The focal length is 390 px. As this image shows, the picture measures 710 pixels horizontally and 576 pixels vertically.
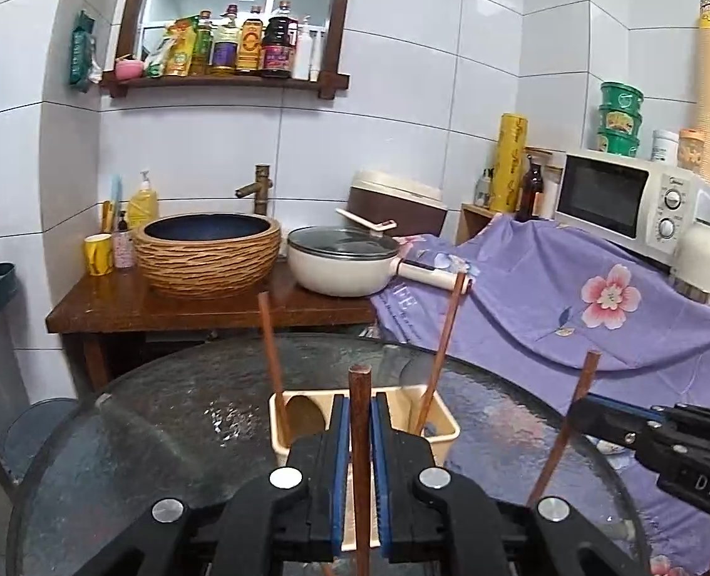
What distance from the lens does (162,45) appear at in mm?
850

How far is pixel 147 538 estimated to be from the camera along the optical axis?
2.14 inches

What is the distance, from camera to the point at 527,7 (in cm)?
114.5

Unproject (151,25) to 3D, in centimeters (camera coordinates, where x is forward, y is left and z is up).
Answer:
(87.7, 64.7, 84.4)

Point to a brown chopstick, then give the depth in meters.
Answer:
[360, 403], 0.116 meters

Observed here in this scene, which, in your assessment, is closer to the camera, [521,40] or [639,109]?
[639,109]

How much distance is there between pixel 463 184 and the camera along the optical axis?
1.391 metres

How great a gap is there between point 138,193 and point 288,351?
740 mm

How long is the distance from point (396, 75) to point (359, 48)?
16.1cm

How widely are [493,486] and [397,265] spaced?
597 mm

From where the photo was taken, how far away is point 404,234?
43.75 inches

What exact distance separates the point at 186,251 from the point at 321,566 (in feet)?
2.183

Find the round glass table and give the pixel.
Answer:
(163,459)

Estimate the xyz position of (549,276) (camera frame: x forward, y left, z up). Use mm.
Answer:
(950, -528, 35)

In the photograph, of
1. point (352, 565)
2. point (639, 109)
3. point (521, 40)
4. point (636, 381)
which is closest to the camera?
point (352, 565)

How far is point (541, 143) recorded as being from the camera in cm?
121.5

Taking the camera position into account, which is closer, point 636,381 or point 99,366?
point 636,381

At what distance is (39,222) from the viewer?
64.7 centimetres

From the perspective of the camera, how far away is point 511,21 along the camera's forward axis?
1183 mm
